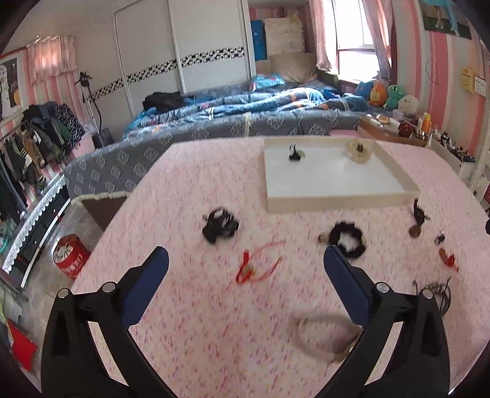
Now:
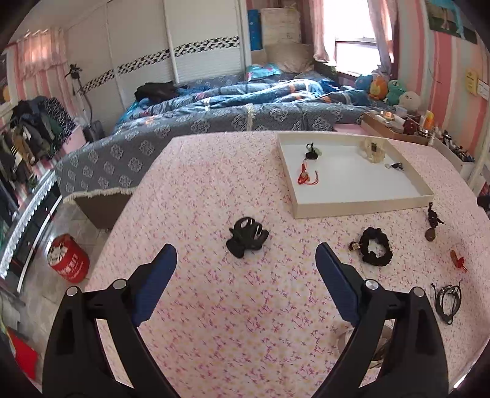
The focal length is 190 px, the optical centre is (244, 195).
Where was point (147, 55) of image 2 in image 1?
[154, 65]
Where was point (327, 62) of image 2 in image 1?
[329, 70]
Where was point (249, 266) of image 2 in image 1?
[219, 251]
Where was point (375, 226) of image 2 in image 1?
[350, 221]
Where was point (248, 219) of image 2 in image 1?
[220, 210]
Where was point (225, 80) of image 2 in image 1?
[230, 90]
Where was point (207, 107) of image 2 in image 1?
[210, 117]
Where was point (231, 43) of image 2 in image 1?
[236, 53]
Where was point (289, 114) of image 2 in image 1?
[285, 121]
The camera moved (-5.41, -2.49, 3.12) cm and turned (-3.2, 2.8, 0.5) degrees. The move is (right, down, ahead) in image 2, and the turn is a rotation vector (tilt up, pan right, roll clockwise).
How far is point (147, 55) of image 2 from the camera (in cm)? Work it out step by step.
In image 1: (154, 65)
Lens distortion: too large to triangulate
Depth by eye: about 188.3 cm
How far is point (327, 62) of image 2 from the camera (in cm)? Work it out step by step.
In image 1: (329, 70)
Lens distortion: too large to triangulate
Depth by eye: about 166.8 cm
